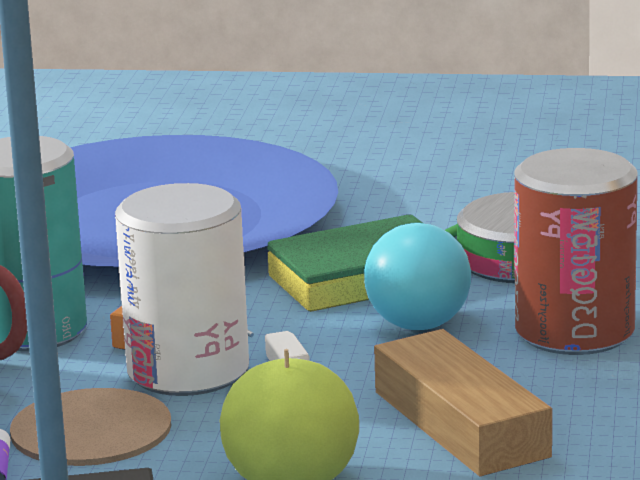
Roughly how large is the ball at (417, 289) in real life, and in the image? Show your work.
True size ≈ 6.5 cm
Edge pixels: (417, 223), (417, 329)
Size in pixels = 329 - 223 = 106 px
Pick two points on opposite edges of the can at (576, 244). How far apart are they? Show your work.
True size ≈ 12.7 cm
Edge pixels: (576, 148), (576, 354)
Size in pixels = 354 - 148 = 206 px
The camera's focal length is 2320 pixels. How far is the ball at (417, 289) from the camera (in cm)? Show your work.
Depth = focal length × true size / size in pixels = 2320 × 6.5 / 106 = 142.3 cm
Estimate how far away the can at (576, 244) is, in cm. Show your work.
Depth = focal length × true size / size in pixels = 2320 × 12.7 / 206 = 143.0 cm
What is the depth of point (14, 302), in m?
1.364
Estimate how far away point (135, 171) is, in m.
1.715
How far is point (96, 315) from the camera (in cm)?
149.1
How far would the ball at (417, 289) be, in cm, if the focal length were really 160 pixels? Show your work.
Depth = focal length × true size / size in pixels = 160 × 6.5 / 106 = 9.8 cm
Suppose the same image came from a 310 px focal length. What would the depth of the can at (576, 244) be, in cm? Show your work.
Depth = focal length × true size / size in pixels = 310 × 12.7 / 206 = 19.1 cm
